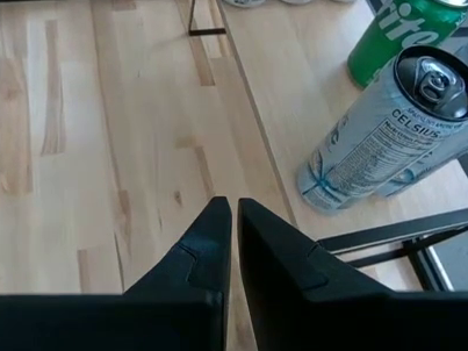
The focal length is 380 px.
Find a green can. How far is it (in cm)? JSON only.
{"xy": [423, 12], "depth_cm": 31.4}
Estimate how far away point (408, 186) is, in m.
0.33
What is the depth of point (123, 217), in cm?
45.6
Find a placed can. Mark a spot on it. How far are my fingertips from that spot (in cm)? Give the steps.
Where the fingertips would meet: at (241, 215), depth ≈ 10.9 cm
Placed can: at (420, 102), depth ≈ 20.9 cm
Ahead = object depth - fingertip depth = 20.9 - 10.9 = 10.0 cm
Right of the fingertips ≈ 11.0 cm
Down from the fingertips ≈ -4.6 cm
Total distance = √(ahead² + right² + down²) = √(10.0² + 11.0² + (-4.6)²) = 15.6 cm
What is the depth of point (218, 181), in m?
0.50
